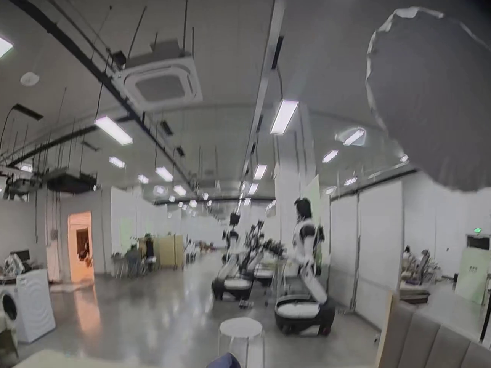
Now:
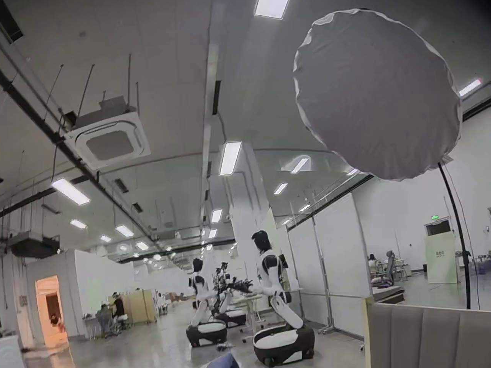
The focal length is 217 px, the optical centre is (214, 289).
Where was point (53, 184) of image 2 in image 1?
[96, 121]
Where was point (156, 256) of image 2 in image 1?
[192, 202]
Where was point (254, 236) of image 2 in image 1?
[296, 203]
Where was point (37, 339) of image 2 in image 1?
[64, 273]
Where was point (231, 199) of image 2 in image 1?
[278, 157]
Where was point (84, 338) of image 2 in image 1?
[110, 275]
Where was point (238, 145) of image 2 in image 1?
[294, 104]
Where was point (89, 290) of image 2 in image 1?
[121, 228]
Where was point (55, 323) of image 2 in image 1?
[82, 258]
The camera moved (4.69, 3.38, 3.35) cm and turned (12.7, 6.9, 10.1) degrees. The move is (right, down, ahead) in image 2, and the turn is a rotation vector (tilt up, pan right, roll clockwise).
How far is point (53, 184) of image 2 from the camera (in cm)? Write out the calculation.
In image 1: (96, 121)
Lens distortion: too large to triangulate
Estimated depth: about 299.1 cm
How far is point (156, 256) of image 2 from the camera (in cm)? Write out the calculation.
In image 1: (192, 202)
Lens distortion: small
With the camera's turn undone = (192, 202) rotated by (-12.7, -6.9, -10.1) degrees = (157, 260)
Disparity in y = 260 - 256 = 4 px, too small to triangulate
Estimated depth: about 847.0 cm
